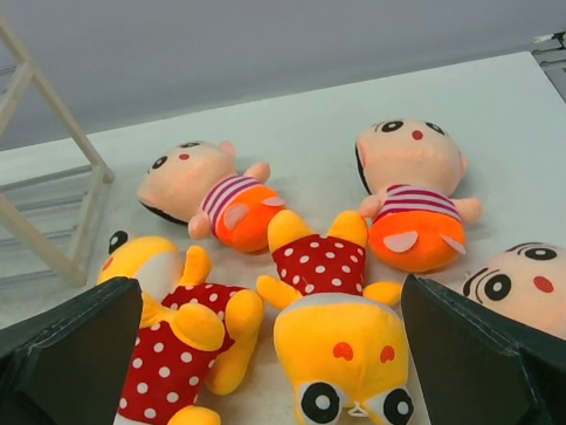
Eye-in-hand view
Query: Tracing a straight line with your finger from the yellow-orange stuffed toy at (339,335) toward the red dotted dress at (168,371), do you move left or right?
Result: left
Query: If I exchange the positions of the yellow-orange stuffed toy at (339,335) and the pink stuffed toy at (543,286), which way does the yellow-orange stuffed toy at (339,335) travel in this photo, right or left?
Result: right
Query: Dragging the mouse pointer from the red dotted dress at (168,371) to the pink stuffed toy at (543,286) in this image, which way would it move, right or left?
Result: right
